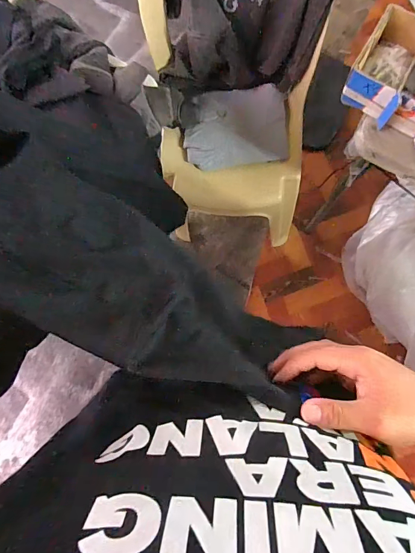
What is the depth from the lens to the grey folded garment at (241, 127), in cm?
100.0
